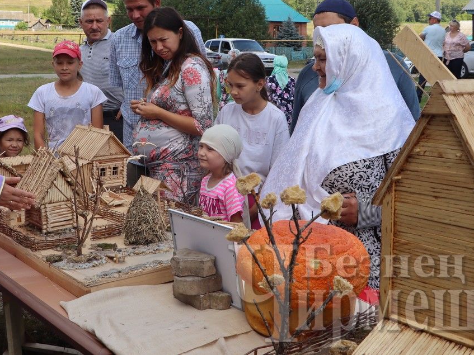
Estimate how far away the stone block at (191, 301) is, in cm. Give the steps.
Edges: (174, 297), (209, 298)
Real size: about 10.6 cm
Size in pixels = sqrt((209 - 174)^2 + (298 - 297)^2) = 35 px
Focal length: about 590 px
Distance = focal length * real size / size in pixels = 590 * 10.6 / 35 = 178.7 cm
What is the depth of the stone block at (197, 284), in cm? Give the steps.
Edges: (172, 287), (221, 283)
Real size: about 14.9 cm
Size in pixels = sqrt((221 - 172)^2 + (287 - 283)^2) = 49 px
Distance = focal length * real size / size in pixels = 590 * 14.9 / 49 = 179.4 cm
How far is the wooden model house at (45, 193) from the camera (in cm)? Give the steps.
Edges: (37, 151), (56, 231)
Real size: about 35.3 cm
Size in pixels = sqrt((56 - 37)^2 + (231 - 151)^2) = 82 px
Distance = focal length * real size / size in pixels = 590 * 35.3 / 82 = 254.0 cm
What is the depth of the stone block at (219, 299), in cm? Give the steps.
Edges: (208, 299), (231, 299)
Real size: about 6.8 cm
Size in pixels = 231 - 208 = 23 px
Distance = focal length * real size / size in pixels = 590 * 6.8 / 23 = 174.4 cm
